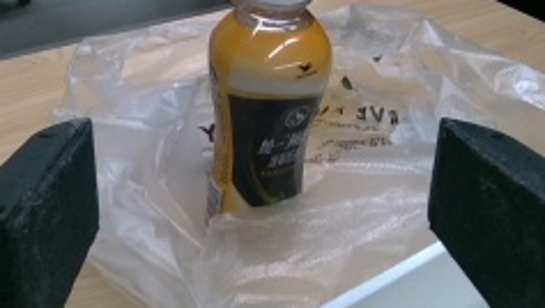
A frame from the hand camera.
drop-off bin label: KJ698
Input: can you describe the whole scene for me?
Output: a bottled drink with a dark label is sitting on a crumpled see-through plastic bag, on a wood-look table. a gripper's two fingers reach in from the left and right, with the bottle between them further back.
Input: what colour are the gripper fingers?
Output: the gripper fingers are black.
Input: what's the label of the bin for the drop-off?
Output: it's KJ698
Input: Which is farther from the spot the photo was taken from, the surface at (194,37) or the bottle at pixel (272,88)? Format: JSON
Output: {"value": "surface at (194,37)"}
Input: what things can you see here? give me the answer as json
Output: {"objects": ["drink bottle", "clear plastic bag", "table", "two black gripper fingers"]}
